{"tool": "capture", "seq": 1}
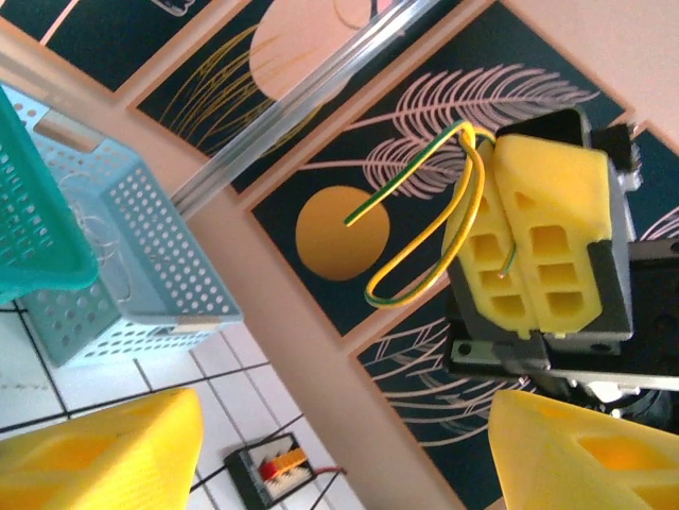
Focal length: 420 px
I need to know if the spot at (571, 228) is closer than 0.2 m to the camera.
yes
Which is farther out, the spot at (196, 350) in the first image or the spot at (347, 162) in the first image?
the spot at (347, 162) in the first image
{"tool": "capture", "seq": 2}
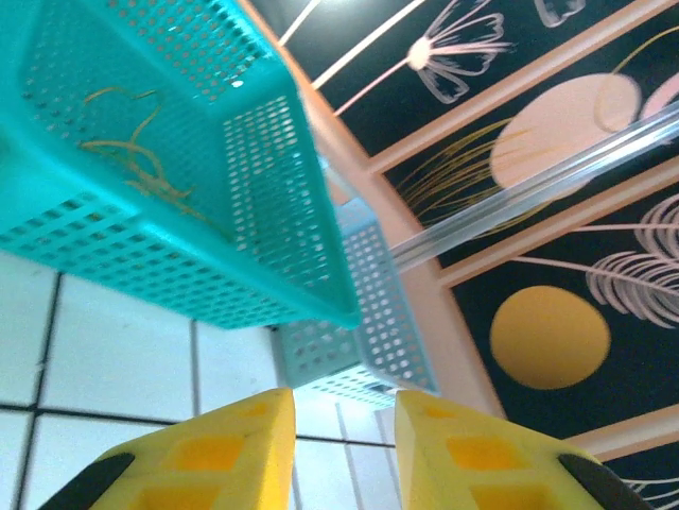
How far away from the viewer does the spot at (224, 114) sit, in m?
approximately 0.48 m
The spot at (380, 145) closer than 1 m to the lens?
yes
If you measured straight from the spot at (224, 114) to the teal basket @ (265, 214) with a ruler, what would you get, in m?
approximately 0.17 m
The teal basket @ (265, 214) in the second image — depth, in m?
approximately 0.39 m
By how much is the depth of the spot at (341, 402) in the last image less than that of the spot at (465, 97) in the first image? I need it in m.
0.31 m
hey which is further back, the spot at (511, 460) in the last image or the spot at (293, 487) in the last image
the spot at (293, 487) in the last image
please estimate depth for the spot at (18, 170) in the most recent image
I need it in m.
approximately 0.16 m
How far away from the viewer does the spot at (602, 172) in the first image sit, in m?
approximately 0.12 m
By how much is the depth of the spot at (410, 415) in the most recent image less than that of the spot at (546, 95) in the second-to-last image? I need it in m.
0.64 m
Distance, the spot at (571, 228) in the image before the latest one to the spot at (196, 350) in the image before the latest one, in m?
approximately 0.51 m
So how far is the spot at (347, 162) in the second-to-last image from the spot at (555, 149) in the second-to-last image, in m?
approximately 0.69 m
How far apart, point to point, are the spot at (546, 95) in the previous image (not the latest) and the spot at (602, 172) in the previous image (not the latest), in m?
approximately 0.70 m
